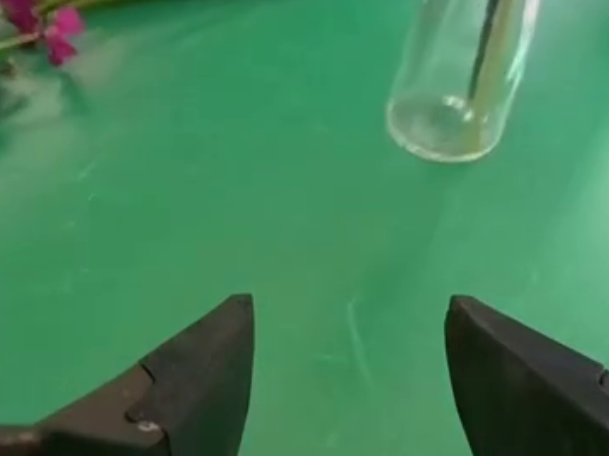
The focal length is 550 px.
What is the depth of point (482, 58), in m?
0.25
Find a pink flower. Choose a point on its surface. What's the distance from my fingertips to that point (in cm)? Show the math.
Where the fingertips would meet: pixel (335, 323), depth ≈ 11.0 cm
Pink flower: pixel (65, 28), depth ≈ 30.3 cm
Ahead = object depth - fingertip depth = 30.3 - 11.0 = 19.3 cm
Right of the fingertips ≈ -13.1 cm
Down from the fingertips ≈ -12.9 cm
Distance = √(ahead² + right² + down²) = √(19.3² + (-13.1)² + (-12.9)²) = 26.7 cm
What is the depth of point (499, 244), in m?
0.26
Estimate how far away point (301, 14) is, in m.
0.37
